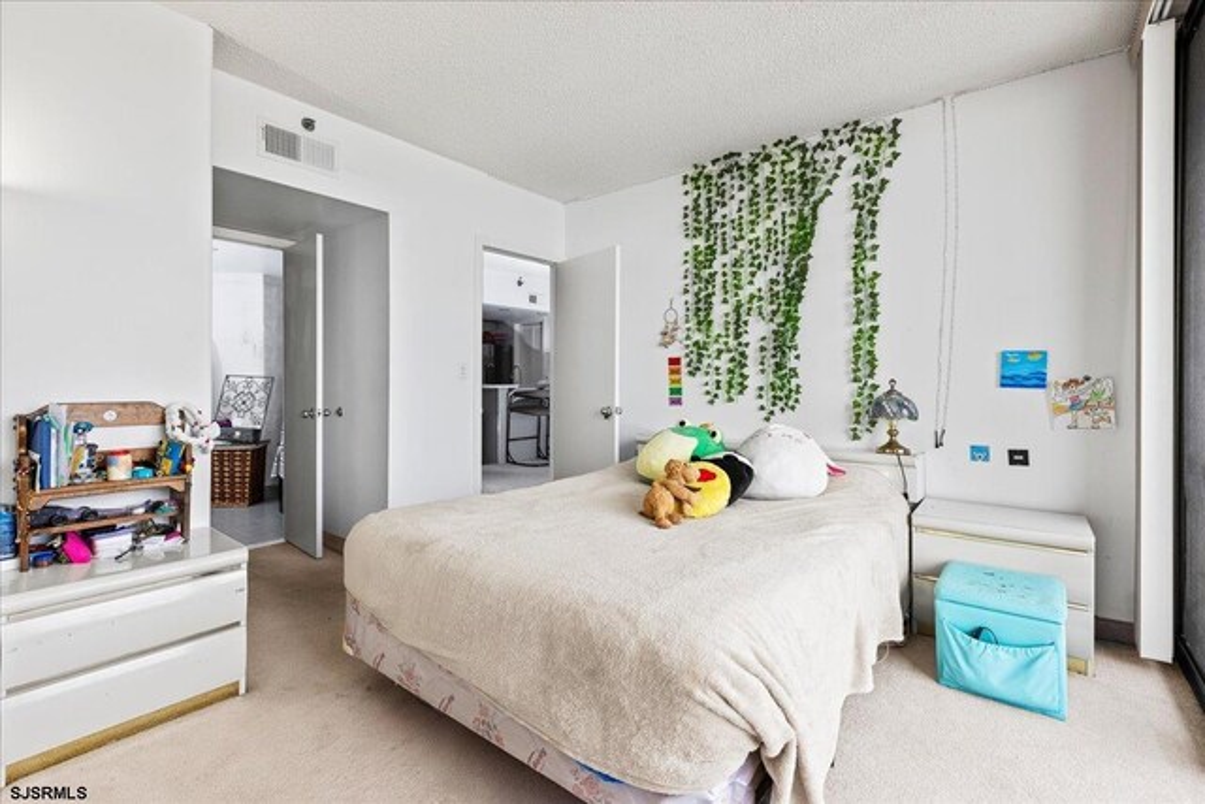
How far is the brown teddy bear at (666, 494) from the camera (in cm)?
220.1
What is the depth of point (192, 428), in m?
2.332
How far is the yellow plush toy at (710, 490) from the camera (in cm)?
233.6
